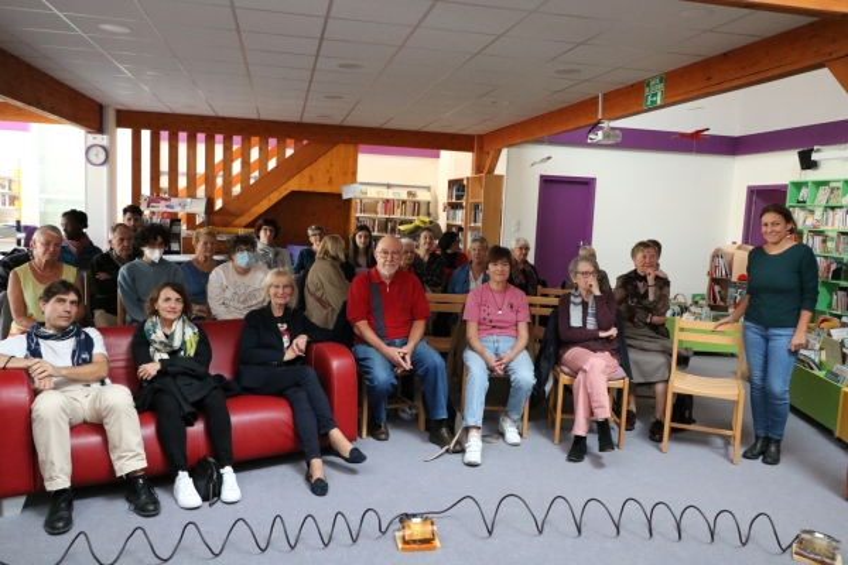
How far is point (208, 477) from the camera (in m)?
3.062
